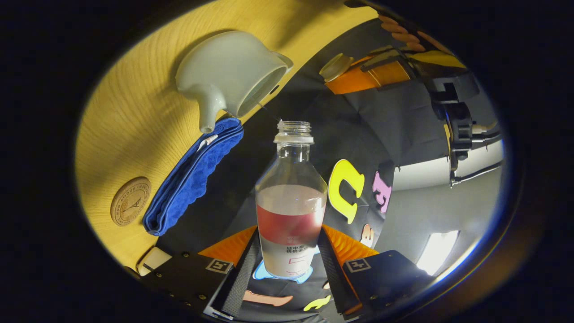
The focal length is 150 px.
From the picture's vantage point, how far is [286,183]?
93mm

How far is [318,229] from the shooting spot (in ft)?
0.34

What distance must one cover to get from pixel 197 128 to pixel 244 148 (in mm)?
314

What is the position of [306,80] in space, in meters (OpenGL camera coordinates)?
(0.085, 0.437, -0.556)

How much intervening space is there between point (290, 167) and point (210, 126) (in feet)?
0.20

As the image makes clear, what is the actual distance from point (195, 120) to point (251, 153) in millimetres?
347

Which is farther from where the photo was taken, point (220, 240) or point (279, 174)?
point (220, 240)

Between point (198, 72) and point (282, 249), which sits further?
point (282, 249)

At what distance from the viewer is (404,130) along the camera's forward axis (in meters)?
0.80

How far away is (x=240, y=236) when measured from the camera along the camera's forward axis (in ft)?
0.35

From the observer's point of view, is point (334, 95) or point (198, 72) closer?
point (198, 72)

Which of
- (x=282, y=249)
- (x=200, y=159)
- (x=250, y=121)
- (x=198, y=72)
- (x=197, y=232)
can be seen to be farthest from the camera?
(x=250, y=121)

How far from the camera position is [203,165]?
0.822 ft

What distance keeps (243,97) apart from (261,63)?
0.03m

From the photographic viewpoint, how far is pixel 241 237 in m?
0.11

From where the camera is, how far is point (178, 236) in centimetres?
30.3

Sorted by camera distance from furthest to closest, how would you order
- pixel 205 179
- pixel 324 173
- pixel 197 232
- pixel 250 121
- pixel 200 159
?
pixel 324 173 > pixel 250 121 > pixel 197 232 > pixel 205 179 > pixel 200 159

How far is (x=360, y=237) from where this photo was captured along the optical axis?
762 millimetres

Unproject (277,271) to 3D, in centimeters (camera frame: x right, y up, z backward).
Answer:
(-1.0, -12.0, -10.6)

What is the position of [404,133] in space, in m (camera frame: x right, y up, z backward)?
(0.890, 0.270, -0.811)

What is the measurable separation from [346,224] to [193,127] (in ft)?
2.73

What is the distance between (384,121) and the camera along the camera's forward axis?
72.0 centimetres

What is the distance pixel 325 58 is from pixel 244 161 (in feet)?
2.39
